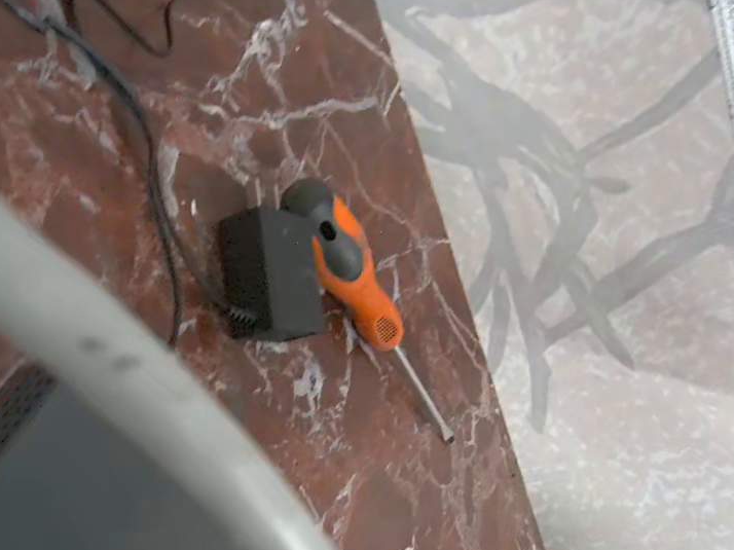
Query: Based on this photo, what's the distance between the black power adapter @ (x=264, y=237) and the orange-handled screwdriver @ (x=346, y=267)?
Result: Roughly 0.060 meters.
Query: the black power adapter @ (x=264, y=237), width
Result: Roughly 0.038 meters.
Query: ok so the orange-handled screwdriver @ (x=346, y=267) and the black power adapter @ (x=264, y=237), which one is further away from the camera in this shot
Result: The orange-handled screwdriver.
